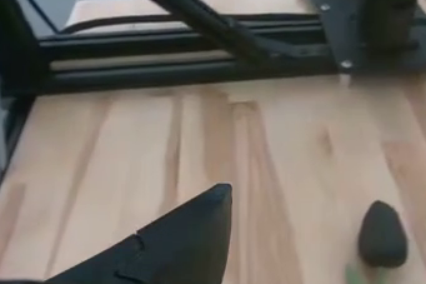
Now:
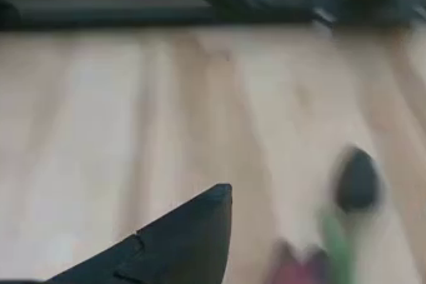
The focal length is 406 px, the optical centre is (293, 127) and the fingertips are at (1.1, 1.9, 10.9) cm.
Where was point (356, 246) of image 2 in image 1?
out of view
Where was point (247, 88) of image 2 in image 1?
[270, 141]
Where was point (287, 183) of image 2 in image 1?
[312, 238]
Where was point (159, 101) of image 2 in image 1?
[185, 156]
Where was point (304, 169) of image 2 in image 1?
[328, 223]
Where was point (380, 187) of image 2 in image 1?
[406, 240]
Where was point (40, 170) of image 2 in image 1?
[73, 227]
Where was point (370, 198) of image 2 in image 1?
[395, 251]
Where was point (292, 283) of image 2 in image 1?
out of view
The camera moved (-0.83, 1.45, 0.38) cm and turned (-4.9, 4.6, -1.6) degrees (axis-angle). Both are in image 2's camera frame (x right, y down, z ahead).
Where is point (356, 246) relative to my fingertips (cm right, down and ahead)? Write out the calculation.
In image 1: out of view, so can't triangulate
Depth by eye ≈ 27.7 cm
Right of the camera = (x - centre x) · depth / focal length = (356 - 293) · 27.7 / 406 = 4.3 cm
Down from the camera = (y - centre y) · depth / focal length = (246 - 127) · 27.7 / 406 = 8.1 cm
From the fingertips = (right, down, depth) - fingertips = (4.3, 8.1, 27.7) - (1.1, 1.9, 10.9) = (3.2, 6.2, 16.8) cm
Between the fingers? no
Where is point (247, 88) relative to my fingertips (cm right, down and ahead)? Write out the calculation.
In image 1: (270, 141)
Lens distortion: small
Without the rotation = (270, 141) rotated by (4.9, -4.6, 1.6) degrees = (237, 105)
Shift in y = 105 - 88 = 17 px
Pixels from centre = 105 - 127 = -22 px
Depth = (focal length · move down - pixels from centre · move ahead) / shift = (406 · 1.45 - (-22) · 0.38) / 17 = (588.7 - (-8.36)) / 17 = 597.06 / 17 = 35.1 cm
Right of the camera = (x - centre x) · depth / focal length = (247 - 293) · 35.1 / 406 = -4.0 cm
Down from the camera = (y - centre y) · depth / focal length = (88 - 127) · 35.1 / 406 = -3.4 cm
From the fingertips = (right, down, depth) - fingertips = (-4.0, -3.4, 35.1) - (1.1, 1.9, 10.9) = (-5.1, -5.3, 24.2) cm
Between the fingers? no
